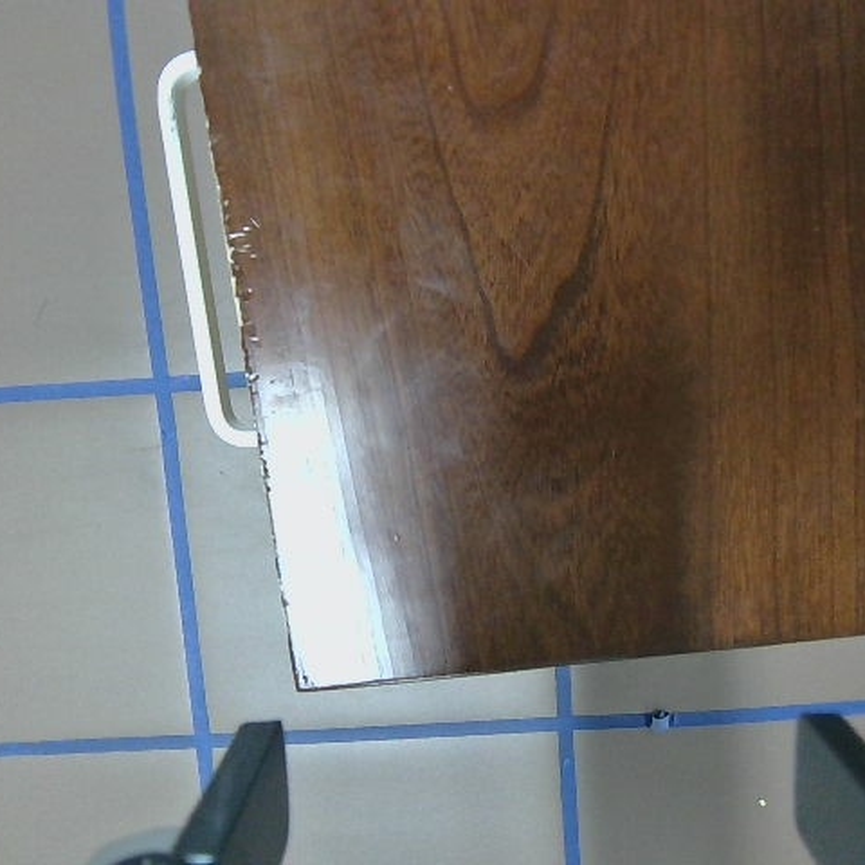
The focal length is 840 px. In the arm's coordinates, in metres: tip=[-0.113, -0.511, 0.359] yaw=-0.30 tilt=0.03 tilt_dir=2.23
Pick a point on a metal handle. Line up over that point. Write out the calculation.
Metal handle: pixel (182, 71)
Spot straight below the gripper: (515, 550)
Gap right in the image ~ -0.133 m
Gap up in the image ~ 0.193 m
Image right, in the arm's axes = (cos(yaw), sin(yaw)) = (cos(-0.30), sin(-0.30)) = (0.955, -0.296)
Image up, in the arm's axes = (-sin(yaw), cos(yaw)) = (0.296, 0.955)
Move = gap right * image right + gap up * image up = -0.133 * (0.955, -0.296) + 0.193 * (0.296, 0.955) = (-0.070, 0.224) m
New position = tip + move = (-0.113, -0.511) + (-0.070, 0.224) = (-0.183, -0.287) m
Length of the move = sqrt((-0.070)**2 + 0.224**2) = 0.235 m
Lined up to begin with (within 0.02 m)? 0.235 >= 0.02, so no
